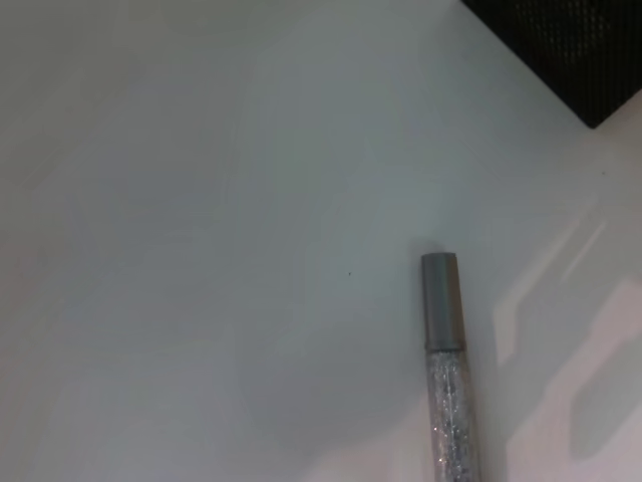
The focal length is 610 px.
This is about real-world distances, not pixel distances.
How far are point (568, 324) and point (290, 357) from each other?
0.318 feet

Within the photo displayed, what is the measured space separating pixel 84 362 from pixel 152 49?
118mm

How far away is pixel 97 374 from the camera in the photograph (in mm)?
214

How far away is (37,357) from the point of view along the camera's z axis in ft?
0.706

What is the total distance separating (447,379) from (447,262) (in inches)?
1.51

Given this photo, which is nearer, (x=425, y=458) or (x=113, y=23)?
(x=425, y=458)

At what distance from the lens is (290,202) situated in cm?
22.1

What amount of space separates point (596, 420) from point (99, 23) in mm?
230

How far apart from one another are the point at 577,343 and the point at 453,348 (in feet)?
0.148

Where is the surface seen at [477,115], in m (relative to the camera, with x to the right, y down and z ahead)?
(0.055, -0.046, 0.224)

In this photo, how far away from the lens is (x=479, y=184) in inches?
8.67

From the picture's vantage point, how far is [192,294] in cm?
21.7

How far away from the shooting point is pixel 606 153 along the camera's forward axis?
0.220 metres

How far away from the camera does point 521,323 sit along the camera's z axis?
212 mm

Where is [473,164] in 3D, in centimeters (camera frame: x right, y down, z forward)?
(5.3, -2.8, 22.1)

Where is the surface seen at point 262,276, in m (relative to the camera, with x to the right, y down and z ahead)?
(-0.023, 0.012, 0.217)

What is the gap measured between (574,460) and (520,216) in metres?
0.084

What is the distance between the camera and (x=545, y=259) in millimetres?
215

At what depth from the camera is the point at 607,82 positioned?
195 millimetres
